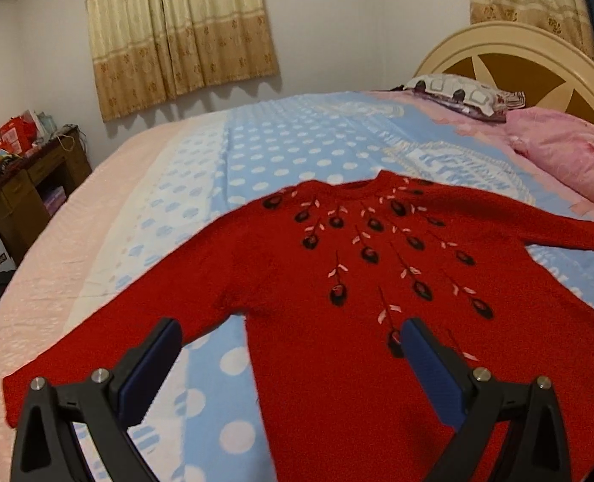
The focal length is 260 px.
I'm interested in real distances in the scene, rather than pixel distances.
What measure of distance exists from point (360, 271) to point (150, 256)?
28.9 cm

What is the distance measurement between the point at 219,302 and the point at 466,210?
358 mm

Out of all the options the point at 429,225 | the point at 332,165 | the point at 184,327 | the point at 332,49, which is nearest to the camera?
the point at 184,327

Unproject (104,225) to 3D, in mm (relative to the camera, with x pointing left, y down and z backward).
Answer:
(392, -34, -426)

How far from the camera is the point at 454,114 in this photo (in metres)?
0.836

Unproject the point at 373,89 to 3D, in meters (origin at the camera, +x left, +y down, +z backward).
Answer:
(-0.703, -1.368, -1.993)

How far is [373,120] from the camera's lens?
2.420 feet

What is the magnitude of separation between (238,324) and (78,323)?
23.5 cm

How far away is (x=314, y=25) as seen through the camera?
156.4 centimetres

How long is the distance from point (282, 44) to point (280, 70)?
0.233m

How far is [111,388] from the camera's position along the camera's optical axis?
5.5 centimetres

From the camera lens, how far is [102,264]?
1.087 feet

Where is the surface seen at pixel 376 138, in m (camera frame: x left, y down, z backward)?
(-0.205, -0.266, -0.615)

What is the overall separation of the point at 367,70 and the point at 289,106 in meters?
1.415

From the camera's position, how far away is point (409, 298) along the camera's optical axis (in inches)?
9.17

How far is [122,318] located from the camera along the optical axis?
0.248 m

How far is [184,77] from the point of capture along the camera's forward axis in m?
1.559

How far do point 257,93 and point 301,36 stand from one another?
2.039 feet

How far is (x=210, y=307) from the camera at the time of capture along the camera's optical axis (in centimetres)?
25.5

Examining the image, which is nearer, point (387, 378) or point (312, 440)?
point (312, 440)

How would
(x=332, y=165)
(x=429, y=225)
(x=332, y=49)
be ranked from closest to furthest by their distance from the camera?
(x=429, y=225)
(x=332, y=165)
(x=332, y=49)

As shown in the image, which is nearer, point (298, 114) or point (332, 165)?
point (332, 165)
